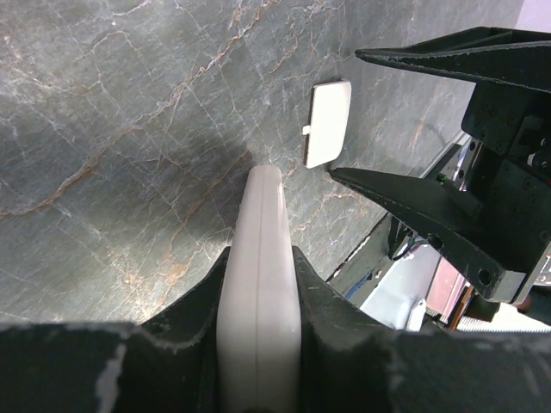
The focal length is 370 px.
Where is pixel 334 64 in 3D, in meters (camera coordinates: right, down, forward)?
(0.033, -0.081, 0.211)

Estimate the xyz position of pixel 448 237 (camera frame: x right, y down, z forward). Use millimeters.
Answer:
(95, 17, 205)

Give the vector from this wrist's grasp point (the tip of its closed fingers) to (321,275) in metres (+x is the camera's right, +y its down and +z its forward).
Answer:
(0.045, 0.040, 0.172)

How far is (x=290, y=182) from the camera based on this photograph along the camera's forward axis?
0.223 m

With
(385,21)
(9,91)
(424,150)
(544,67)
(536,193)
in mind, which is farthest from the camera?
(424,150)

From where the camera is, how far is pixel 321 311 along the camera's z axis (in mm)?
83

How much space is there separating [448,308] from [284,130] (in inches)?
33.50

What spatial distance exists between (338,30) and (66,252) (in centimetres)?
17.1

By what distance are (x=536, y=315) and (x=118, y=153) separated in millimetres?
1618

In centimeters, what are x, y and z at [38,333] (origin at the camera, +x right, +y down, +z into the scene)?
(-2.2, 1.2, 3.4)

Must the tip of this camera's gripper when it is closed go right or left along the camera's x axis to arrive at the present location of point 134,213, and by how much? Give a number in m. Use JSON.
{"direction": "left", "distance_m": 0.049}

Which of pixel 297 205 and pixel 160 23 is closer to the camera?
pixel 160 23

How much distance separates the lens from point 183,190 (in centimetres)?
15.8

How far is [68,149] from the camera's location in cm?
11.3

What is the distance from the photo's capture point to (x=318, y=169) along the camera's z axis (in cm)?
24.4

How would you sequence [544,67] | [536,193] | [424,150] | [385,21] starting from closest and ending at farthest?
[544,67] → [536,193] → [385,21] → [424,150]

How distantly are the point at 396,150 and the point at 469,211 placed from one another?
0.134 meters

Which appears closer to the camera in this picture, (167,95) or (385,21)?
(167,95)

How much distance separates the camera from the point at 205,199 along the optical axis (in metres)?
0.170

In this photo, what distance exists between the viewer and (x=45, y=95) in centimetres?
10.2

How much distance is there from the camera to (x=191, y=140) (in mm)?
151

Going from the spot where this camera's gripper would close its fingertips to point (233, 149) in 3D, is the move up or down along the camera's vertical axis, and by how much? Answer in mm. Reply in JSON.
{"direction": "up", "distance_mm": 46}

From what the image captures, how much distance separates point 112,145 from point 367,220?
0.905 ft

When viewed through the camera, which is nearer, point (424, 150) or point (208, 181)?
point (208, 181)

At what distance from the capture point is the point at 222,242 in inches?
7.59

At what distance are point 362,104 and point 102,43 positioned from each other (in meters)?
0.185

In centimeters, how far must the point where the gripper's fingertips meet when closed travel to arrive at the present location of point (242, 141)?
5.7
